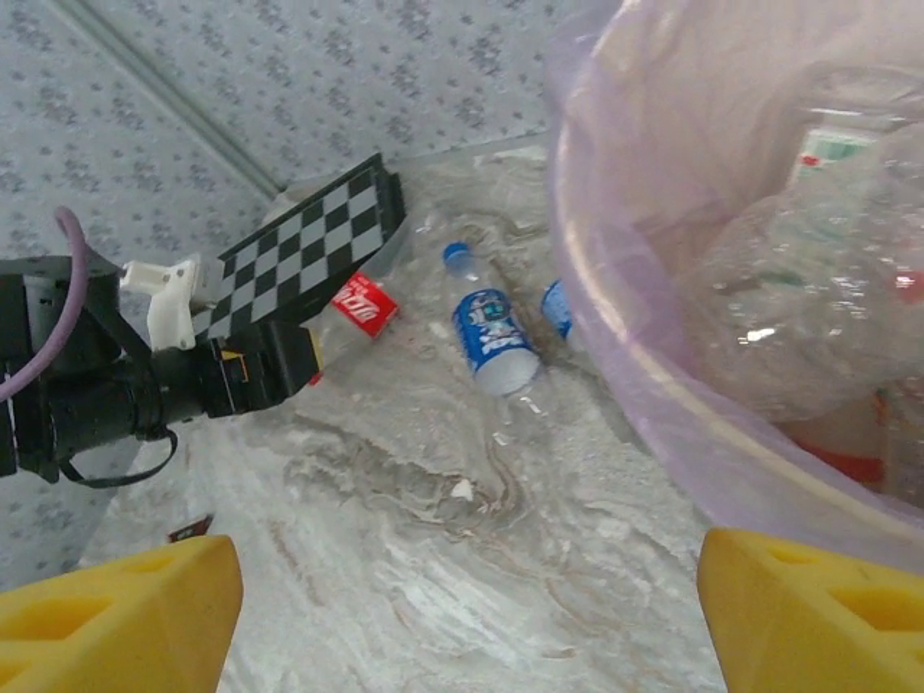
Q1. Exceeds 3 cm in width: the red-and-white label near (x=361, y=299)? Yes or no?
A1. yes

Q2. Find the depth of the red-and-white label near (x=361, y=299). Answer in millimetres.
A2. 604 mm

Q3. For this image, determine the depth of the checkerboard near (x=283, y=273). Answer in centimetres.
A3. 72.1 cm

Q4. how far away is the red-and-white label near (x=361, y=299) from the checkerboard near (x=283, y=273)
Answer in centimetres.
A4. 17.4 cm

